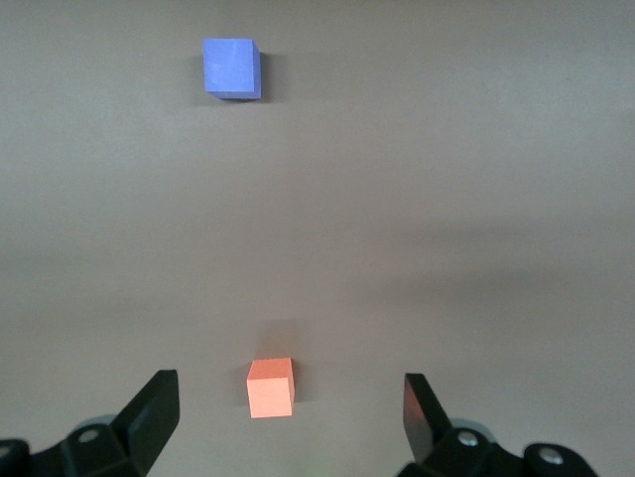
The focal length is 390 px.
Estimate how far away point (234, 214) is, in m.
0.557
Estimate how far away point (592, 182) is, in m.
0.553
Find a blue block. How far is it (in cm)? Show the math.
Pixel: (230, 59)
Opposite edges: (231, 39), (231, 98)
Apparent size = 98 - 39 = 59 px
Real size ~ 6.8 cm
Distance = focal length * real size / apparent size = 390 * 6.8 / 59 = 44.9 cm
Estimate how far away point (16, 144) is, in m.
0.532
